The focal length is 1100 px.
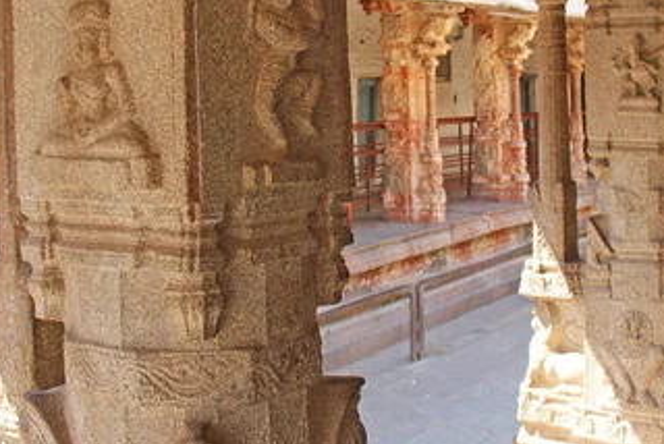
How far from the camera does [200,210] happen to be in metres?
2.12

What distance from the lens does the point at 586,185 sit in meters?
18.5

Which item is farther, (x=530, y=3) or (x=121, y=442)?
(x=530, y=3)

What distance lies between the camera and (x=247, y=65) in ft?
7.11

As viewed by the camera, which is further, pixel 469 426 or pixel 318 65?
pixel 469 426

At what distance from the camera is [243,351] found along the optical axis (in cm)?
226

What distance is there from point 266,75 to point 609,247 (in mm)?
2413

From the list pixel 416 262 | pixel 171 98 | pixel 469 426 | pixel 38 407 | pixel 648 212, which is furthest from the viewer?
pixel 416 262

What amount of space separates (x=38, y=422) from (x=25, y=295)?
448 mm

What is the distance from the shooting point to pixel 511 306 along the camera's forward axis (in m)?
14.8

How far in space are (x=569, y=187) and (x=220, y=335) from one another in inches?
138

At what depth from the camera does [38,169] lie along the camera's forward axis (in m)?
2.39

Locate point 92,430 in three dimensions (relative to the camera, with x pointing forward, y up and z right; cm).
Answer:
(238, -45, -51)

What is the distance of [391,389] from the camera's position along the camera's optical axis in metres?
10.8

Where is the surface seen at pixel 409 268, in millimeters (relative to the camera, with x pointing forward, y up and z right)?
(13473, -570, 954)

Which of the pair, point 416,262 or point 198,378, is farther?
point 416,262

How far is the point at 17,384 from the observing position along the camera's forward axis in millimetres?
2830

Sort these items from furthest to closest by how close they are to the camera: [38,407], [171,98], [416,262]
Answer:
1. [416,262]
2. [38,407]
3. [171,98]

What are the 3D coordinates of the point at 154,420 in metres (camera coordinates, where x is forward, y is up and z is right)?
(2.26, -0.40, -0.36)

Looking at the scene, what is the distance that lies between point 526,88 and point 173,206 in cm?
2264

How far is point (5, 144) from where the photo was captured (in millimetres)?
2919

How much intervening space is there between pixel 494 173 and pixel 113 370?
1463 centimetres

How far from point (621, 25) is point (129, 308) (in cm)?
252
